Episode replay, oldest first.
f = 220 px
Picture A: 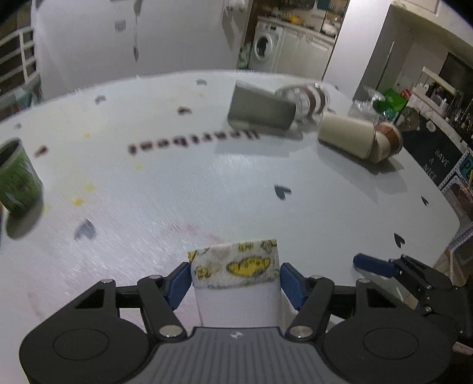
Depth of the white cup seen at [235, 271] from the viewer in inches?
The white cup seen at [235, 271] is at a depth of 5.4 inches.
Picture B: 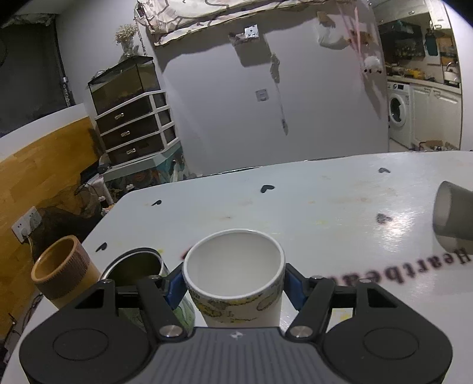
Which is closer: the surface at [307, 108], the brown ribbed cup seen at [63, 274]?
When the surface at [307, 108] and the brown ribbed cup seen at [63, 274] are compared by distance to the camera, the closer is the brown ribbed cup seen at [63, 274].
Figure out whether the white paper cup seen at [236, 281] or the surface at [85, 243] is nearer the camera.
The surface at [85, 243] and the white paper cup seen at [236, 281] differ in depth, and the closer of them is the white paper cup seen at [236, 281].
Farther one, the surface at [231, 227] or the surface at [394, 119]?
Of the surface at [231, 227] and the surface at [394, 119], the more distant from the viewpoint is the surface at [394, 119].
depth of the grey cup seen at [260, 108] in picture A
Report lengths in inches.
Judging by eye, the grey cup seen at [260, 108] in picture A is 13.3 inches from the camera.
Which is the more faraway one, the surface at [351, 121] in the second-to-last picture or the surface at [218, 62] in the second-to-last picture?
Of the surface at [351, 121] in the second-to-last picture and the surface at [218, 62] in the second-to-last picture, the more distant from the viewpoint is the surface at [218, 62] in the second-to-last picture.
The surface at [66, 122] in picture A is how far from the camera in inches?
The z-distance from the camera to the surface at [66, 122] in picture A is 12.6 inches.
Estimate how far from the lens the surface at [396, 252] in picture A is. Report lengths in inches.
From where the picture was taken, the surface at [396, 252] in picture A is about 10.3 inches away.
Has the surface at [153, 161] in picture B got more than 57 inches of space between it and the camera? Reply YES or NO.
NO.
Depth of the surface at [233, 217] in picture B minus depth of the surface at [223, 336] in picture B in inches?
Relative to the surface at [223, 336] in picture B, the surface at [233, 217] in picture B is further back by 12.1 inches.
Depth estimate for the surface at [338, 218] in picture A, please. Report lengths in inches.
From the lens, the surface at [338, 218] in picture A is about 10.9 inches away.
